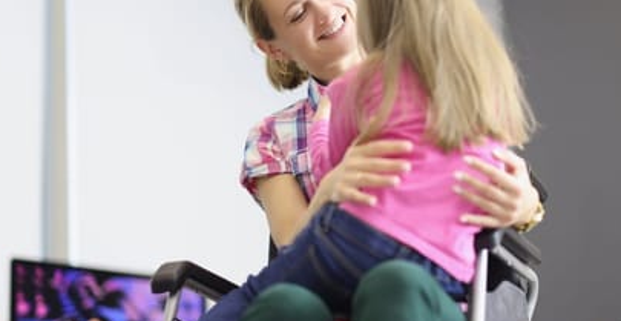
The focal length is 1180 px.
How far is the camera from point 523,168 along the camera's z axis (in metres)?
1.53

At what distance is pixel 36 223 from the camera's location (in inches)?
149

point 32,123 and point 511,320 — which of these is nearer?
point 511,320

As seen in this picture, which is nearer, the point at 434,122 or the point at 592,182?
the point at 434,122

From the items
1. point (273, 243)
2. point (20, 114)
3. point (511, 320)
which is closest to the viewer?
point (511, 320)

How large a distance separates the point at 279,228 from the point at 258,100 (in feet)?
8.26

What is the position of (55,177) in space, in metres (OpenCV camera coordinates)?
(-0.82, 0.05, 3.80)

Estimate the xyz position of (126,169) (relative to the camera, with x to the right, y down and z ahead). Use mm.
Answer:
(-608, 30, 3912)

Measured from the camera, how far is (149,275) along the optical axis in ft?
11.4

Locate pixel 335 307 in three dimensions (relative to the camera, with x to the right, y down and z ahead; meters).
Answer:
(0.03, 0.18, 1.47)

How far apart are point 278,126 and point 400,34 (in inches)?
19.2

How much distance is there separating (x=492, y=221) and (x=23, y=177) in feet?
8.49

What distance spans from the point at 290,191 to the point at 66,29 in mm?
2212

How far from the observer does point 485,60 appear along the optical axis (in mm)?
1504

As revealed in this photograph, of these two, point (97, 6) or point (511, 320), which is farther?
point (97, 6)

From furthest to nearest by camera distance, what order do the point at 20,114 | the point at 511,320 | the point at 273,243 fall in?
1. the point at 20,114
2. the point at 273,243
3. the point at 511,320

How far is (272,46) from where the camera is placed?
1972 mm

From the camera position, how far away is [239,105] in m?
4.24

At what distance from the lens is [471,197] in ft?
4.68

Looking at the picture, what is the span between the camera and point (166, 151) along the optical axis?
4018mm

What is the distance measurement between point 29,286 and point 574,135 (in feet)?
6.72

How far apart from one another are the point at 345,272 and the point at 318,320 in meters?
0.12

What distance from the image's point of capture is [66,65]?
3.83 metres
